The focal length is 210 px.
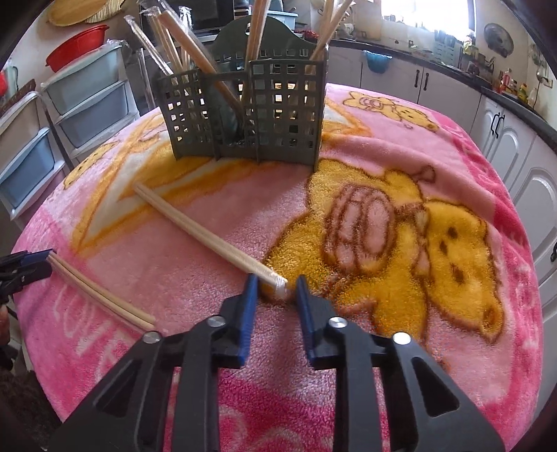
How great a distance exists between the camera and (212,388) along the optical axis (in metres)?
0.049

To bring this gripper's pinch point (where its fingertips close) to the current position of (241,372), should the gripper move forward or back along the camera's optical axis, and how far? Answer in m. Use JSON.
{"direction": "back", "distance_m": 0.037}

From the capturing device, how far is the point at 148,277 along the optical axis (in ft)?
0.430

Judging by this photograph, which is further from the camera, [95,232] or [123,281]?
[95,232]

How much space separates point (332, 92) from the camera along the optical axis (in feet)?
1.351

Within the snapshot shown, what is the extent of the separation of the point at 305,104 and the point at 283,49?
3.57 inches

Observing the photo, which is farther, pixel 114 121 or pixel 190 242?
pixel 114 121

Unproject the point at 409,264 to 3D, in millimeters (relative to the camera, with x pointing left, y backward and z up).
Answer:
(-94, -128, -25)

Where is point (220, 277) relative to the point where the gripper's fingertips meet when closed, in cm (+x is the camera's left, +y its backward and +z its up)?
(3.7, -0.2, 0.5)

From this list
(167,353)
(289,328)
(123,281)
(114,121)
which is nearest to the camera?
(167,353)

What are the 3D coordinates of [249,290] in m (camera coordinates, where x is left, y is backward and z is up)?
(0.013, -0.100, -0.030)

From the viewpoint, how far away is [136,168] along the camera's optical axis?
23.5 cm

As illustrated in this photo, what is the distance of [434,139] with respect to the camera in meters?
0.264

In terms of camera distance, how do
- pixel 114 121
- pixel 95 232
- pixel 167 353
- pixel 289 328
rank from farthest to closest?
pixel 114 121 > pixel 95 232 > pixel 289 328 > pixel 167 353

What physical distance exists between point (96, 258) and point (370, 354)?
21.4 centimetres

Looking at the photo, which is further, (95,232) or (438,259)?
(95,232)

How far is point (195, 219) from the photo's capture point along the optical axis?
0.165 metres

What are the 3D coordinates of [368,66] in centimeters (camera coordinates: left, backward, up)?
(-58.0, -96.5, 103.0)

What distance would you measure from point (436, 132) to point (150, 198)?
45.9 centimetres

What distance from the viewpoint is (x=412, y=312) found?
0.348ft

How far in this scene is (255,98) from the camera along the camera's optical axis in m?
0.161

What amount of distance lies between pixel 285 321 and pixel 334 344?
0.153 feet

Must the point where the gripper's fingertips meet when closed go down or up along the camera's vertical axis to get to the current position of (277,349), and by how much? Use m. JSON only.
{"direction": "down", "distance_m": 0.028}

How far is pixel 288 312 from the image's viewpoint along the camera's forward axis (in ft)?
0.376

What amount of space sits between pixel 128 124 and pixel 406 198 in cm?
92.6

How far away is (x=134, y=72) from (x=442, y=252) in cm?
105.4

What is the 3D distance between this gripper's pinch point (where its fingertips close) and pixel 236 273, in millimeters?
28
